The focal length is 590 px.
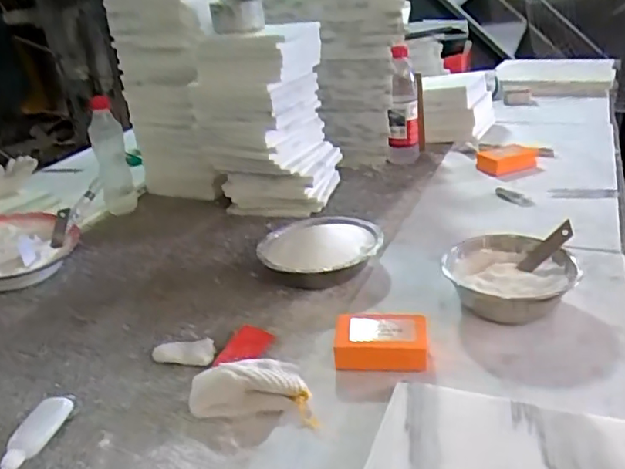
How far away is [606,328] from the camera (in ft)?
2.024

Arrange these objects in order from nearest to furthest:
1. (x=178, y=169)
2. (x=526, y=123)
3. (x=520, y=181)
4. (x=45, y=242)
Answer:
(x=45, y=242) < (x=520, y=181) < (x=178, y=169) < (x=526, y=123)

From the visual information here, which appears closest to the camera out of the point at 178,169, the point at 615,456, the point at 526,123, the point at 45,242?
the point at 615,456

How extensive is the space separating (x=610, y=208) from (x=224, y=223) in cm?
60.3

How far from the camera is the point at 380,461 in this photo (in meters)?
0.468

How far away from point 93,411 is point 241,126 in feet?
1.656

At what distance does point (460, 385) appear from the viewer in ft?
1.817

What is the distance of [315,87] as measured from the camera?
102.5 cm

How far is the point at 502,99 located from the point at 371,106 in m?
0.483

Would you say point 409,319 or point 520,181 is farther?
point 520,181

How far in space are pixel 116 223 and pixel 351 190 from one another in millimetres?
423

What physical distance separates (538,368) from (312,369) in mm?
221

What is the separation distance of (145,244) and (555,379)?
640 millimetres

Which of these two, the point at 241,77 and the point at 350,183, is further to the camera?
the point at 350,183

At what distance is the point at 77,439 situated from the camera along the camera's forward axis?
1.823ft

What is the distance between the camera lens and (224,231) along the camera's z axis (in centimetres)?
96.1

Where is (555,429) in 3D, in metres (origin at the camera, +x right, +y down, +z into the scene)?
(0.203, 0.163, 0.489)

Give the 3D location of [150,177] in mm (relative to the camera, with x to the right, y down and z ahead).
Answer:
(-318, -112, 1152)

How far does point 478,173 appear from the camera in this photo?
41.78 inches

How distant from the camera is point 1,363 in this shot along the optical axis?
675 millimetres

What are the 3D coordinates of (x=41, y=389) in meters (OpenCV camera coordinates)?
(-0.290, 0.166, 0.626)

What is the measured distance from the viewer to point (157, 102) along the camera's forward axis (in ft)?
3.474

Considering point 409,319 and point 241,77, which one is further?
point 241,77
